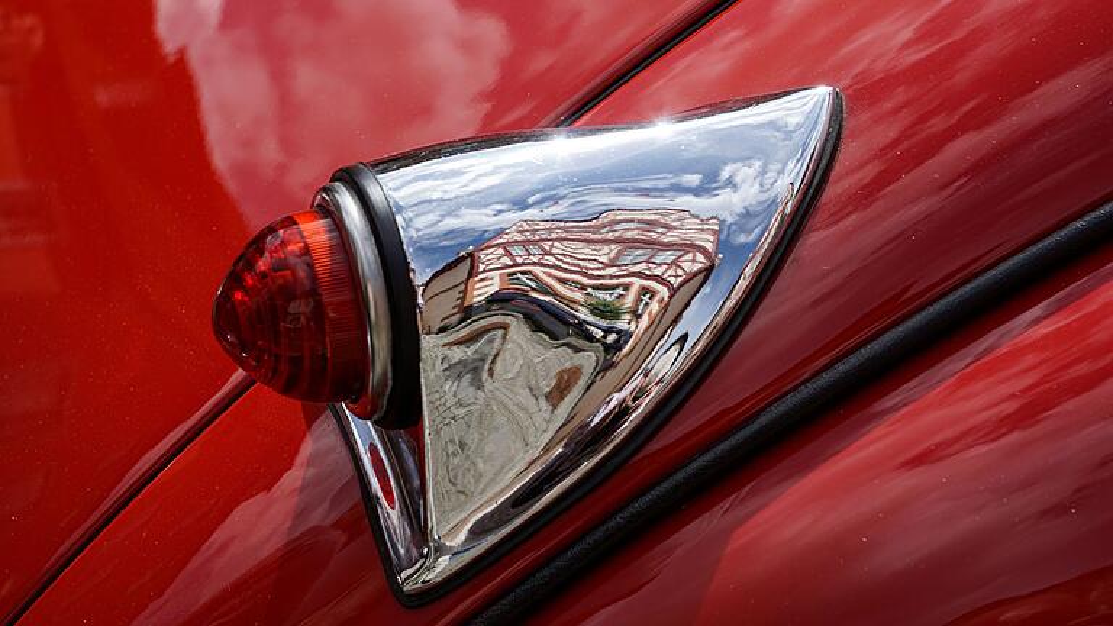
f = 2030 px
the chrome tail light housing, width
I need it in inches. 4.3
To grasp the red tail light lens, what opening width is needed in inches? 2.1
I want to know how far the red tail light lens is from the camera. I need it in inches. 23.1
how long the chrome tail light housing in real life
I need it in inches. 7.1
